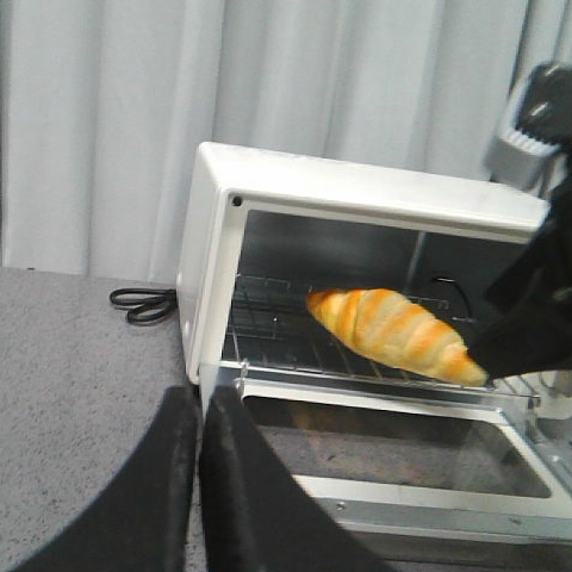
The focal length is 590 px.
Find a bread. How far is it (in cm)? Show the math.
Location: (386, 328)
Endpoints: (386, 365), (410, 303)
Size in the image = sqrt((410 - 386)**2 + (365 - 303)**2) = 66 px
True size ~ 5.5 cm
Distance = focal length * true size / size in the image = 590 * 5.5 / 66 = 49.2 cm
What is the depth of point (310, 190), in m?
0.463
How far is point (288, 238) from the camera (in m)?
0.697
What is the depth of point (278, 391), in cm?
48.7
